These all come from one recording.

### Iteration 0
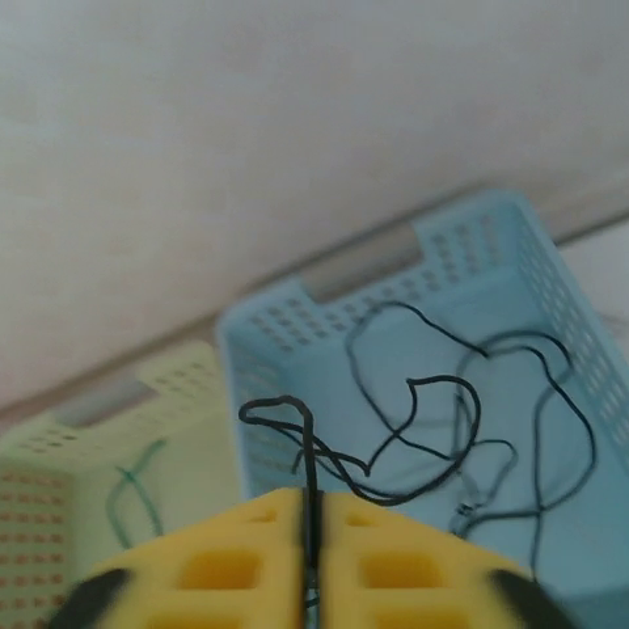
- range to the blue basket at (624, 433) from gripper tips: 23.8cm.

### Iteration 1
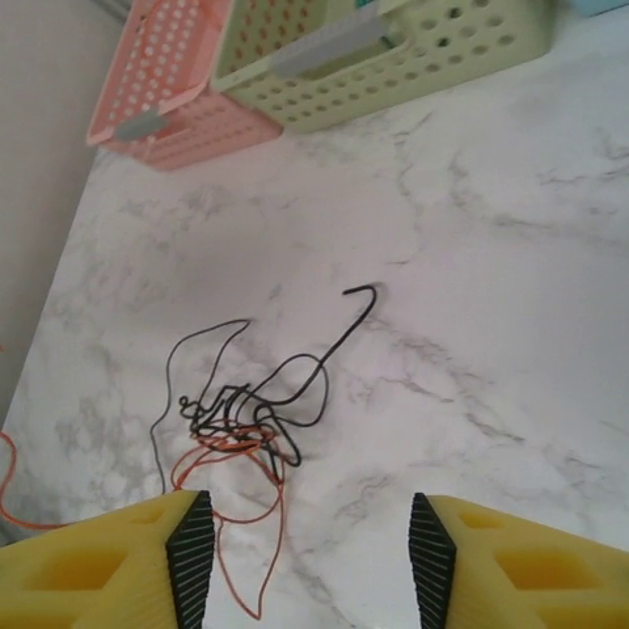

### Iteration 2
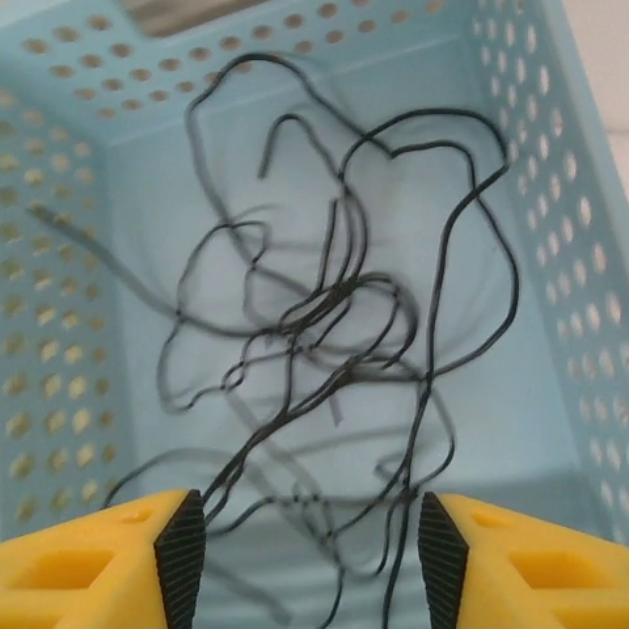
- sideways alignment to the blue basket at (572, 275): 8.5cm right.

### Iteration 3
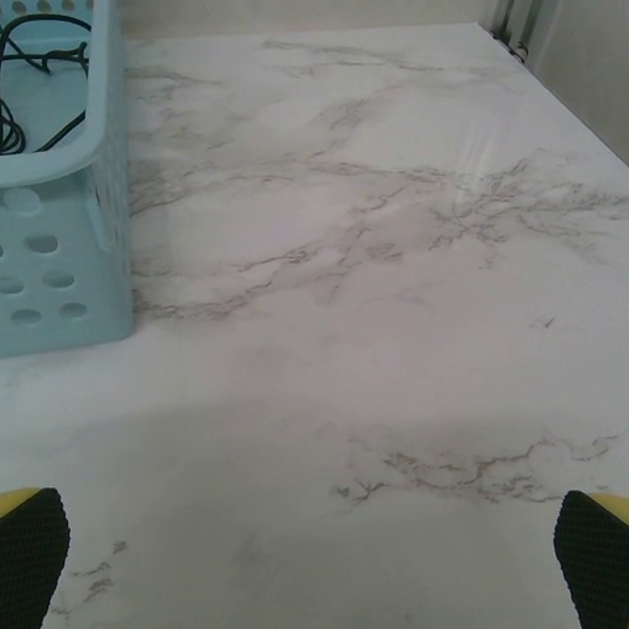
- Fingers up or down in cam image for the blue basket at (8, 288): Up.
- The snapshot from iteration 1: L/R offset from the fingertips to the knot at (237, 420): 5.2cm left.
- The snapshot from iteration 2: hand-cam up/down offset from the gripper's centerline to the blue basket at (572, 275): 1.1cm up.
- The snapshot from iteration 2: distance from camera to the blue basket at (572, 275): 17.0cm.
